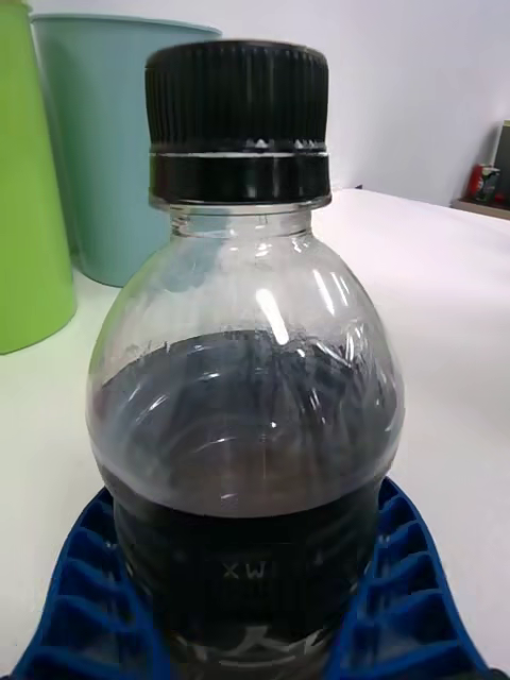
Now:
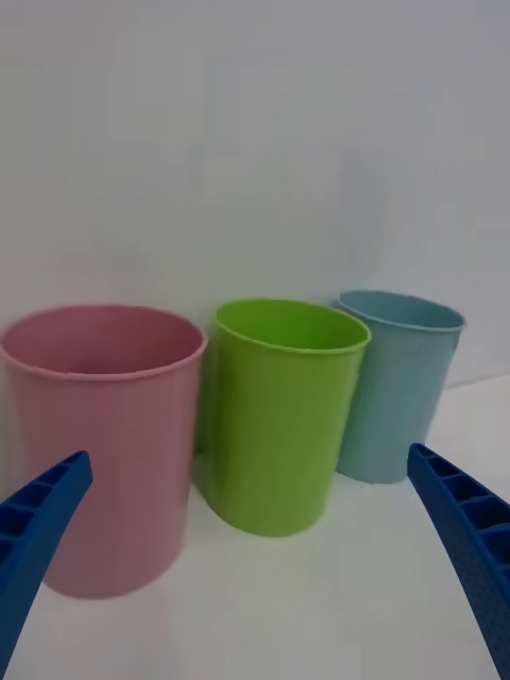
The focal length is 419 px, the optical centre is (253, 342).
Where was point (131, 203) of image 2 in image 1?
out of view
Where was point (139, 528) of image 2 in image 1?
out of view
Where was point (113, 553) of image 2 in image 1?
out of view
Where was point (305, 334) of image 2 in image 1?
out of view
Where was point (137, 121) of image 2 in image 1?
out of view
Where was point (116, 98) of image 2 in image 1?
out of view
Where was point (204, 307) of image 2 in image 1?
out of view
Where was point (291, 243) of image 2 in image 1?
out of view
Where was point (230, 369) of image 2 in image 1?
out of view
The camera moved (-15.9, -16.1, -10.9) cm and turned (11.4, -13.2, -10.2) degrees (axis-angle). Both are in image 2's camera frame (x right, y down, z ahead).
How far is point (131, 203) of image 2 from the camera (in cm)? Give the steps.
Match in image 1: out of view, so can't triangulate
Depth ~ 40.0 cm
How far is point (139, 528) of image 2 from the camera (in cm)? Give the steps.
Match in image 1: out of view, so can't triangulate
Depth ~ 34.9 cm
